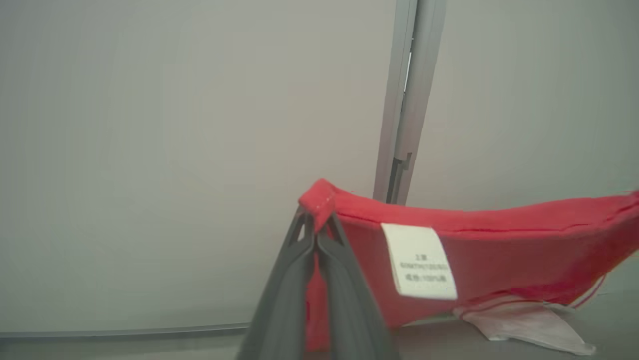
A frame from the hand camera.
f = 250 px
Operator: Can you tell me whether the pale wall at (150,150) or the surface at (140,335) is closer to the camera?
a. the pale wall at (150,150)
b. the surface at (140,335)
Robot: a
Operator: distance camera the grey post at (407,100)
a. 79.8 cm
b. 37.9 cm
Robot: b
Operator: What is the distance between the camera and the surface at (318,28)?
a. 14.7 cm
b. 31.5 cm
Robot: b
